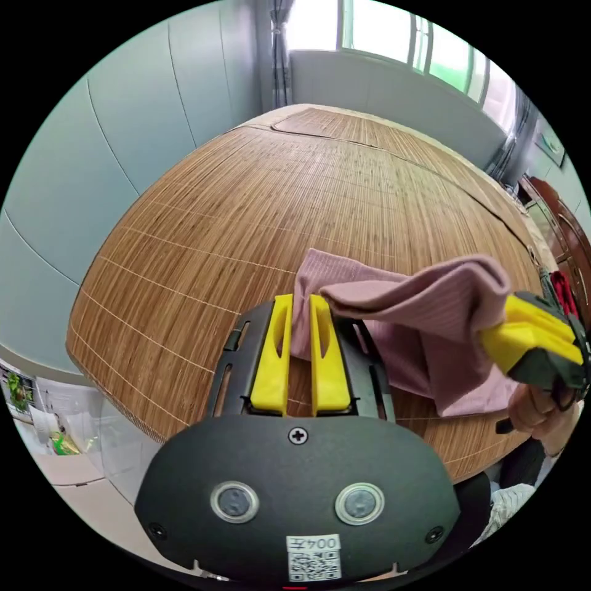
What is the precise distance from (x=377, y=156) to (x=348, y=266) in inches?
17.96

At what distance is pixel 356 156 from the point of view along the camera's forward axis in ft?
1.195

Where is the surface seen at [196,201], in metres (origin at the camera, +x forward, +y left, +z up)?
(0.264, 0.189, 0.187)

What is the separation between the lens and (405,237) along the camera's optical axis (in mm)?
251

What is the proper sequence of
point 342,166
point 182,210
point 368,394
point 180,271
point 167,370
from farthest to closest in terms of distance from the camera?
point 342,166, point 182,210, point 180,271, point 167,370, point 368,394

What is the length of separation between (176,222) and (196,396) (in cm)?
27.5

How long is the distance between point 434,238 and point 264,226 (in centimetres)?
31.5

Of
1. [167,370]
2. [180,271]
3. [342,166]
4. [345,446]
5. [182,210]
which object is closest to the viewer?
[345,446]

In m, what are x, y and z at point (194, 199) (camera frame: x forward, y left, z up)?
(0.266, 0.197, 0.194)

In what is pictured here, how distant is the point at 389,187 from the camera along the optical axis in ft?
1.010

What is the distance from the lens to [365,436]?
44 mm

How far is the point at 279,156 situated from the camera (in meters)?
0.344

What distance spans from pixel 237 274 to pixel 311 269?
9.4 centimetres

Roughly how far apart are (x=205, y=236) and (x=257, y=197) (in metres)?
0.117

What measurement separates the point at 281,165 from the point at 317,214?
0.190 m

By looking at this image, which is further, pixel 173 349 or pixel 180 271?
pixel 180 271

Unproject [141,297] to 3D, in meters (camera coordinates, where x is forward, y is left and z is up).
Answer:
(0.190, 0.223, 0.005)

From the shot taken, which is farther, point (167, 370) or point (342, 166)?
point (342, 166)

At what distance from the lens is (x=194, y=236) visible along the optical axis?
236mm

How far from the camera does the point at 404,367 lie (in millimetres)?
165

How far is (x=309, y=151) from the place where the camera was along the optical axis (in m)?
0.362

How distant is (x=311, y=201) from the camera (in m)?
0.273
